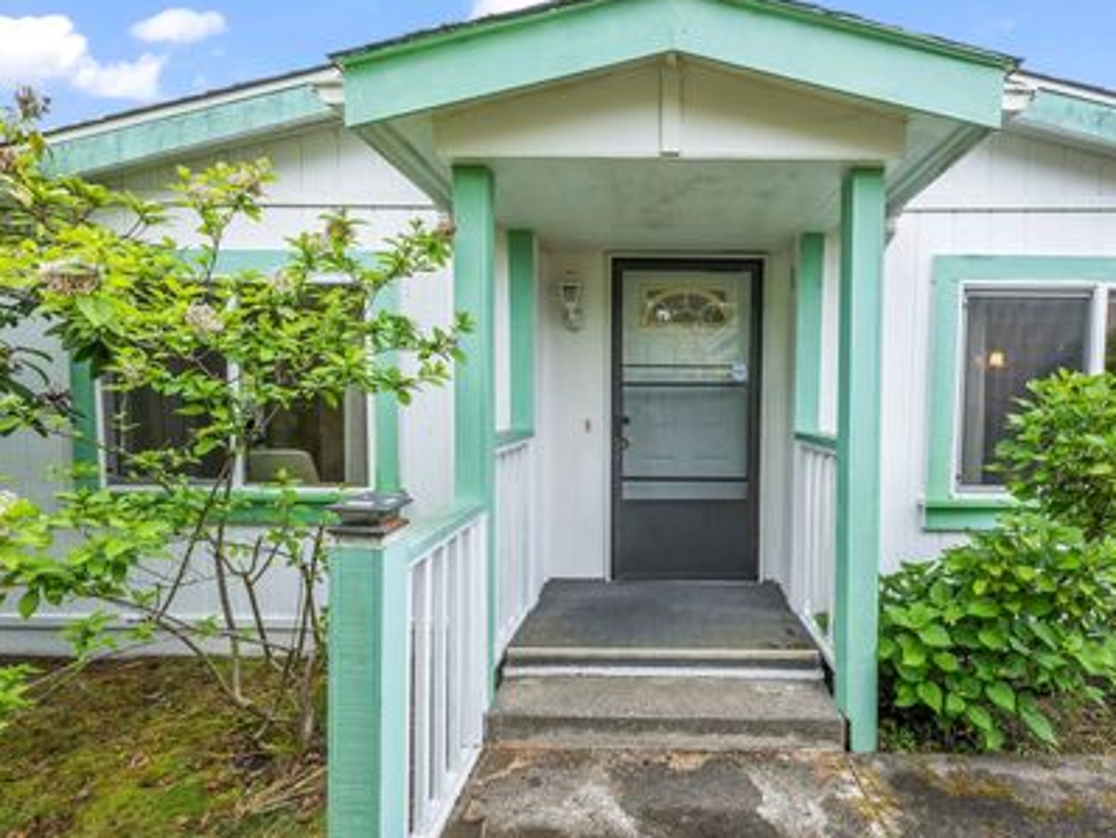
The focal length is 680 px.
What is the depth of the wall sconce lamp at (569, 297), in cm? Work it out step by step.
Edge pixels: (569, 270), (572, 330)
True size ≈ 37.3 cm
Size in the image = sqrt((572 - 569)^2 + (330 - 270)^2) = 60 px
Distance from the camera = focal length * true size / size in the image = 680 * 37.3 / 60 = 422.7 cm
